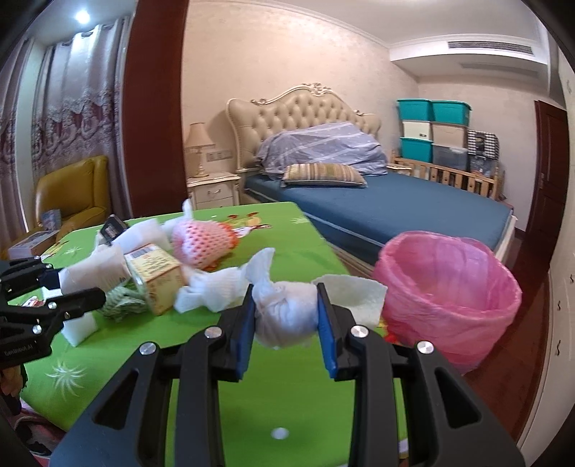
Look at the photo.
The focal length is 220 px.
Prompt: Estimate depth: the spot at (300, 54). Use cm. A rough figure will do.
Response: Maybe 191 centimetres.

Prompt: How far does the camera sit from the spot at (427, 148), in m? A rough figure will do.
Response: Approximately 2.54 metres.

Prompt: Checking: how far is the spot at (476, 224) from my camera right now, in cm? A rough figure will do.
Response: Its depth is about 78 centimetres.

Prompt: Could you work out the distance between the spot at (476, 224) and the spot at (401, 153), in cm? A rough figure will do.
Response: Estimated: 276 centimetres.

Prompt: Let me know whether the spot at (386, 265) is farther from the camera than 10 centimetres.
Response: yes

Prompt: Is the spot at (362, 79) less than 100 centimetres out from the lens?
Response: no

